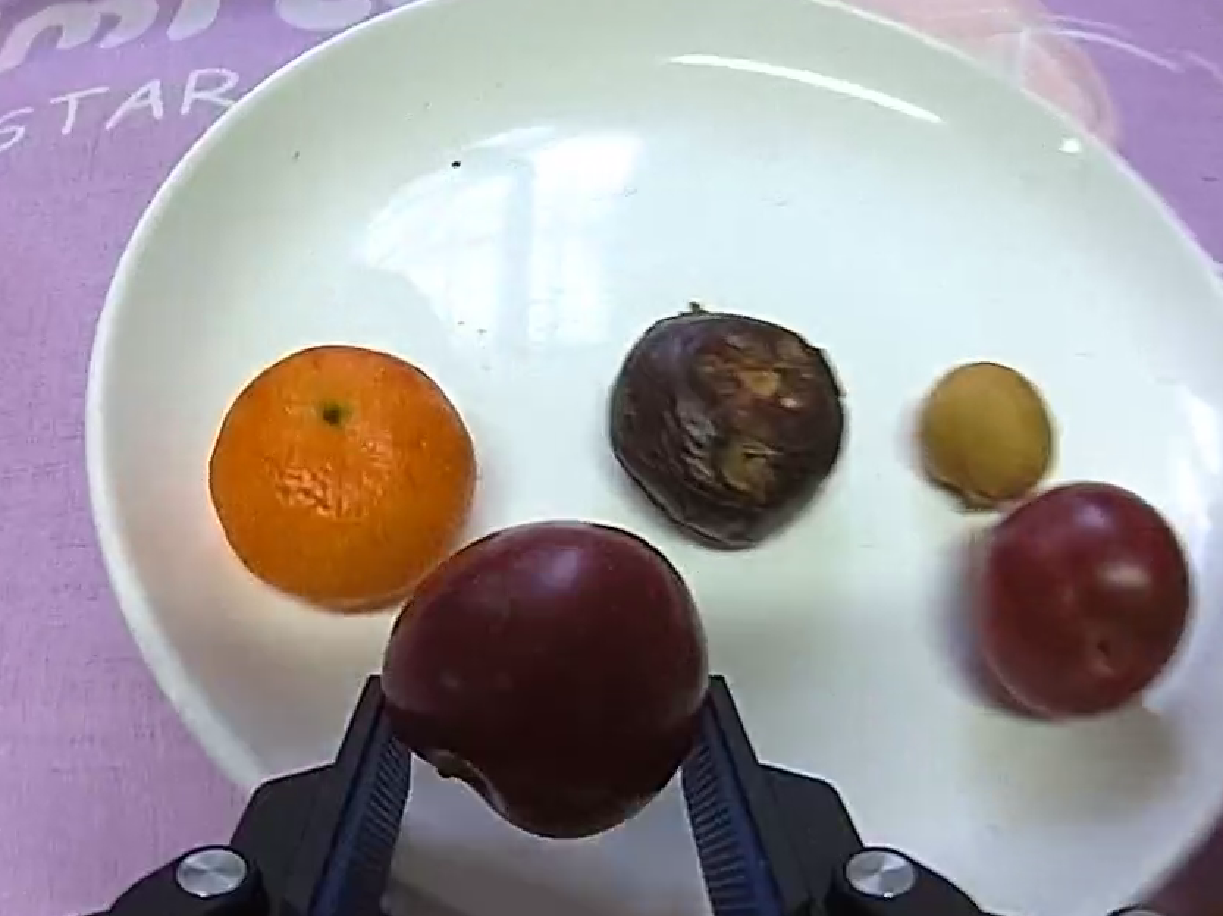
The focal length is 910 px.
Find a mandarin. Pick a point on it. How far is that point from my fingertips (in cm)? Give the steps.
Where the fingertips would meet: at (539, 719), depth ≈ 13.1 cm
Mandarin: at (338, 460), depth ≈ 13.6 cm
Ahead = object depth - fingertip depth = 13.6 - 13.1 = 0.5 cm
Right of the fingertips ≈ -3.1 cm
Down from the fingertips ≈ -3.8 cm
Straight-line distance = √(ahead² + right² + down²) = √(0.5² + (-3.1)² + (-3.8)²) = 4.9 cm
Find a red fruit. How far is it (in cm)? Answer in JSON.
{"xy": [1081, 579], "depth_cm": 12.5}
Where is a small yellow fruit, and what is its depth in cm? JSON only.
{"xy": [982, 413], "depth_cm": 16.0}
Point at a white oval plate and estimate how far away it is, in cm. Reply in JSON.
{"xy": [501, 175], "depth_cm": 21.9}
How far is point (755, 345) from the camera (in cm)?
15.8
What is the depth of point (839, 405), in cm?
15.9
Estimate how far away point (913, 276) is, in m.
0.207
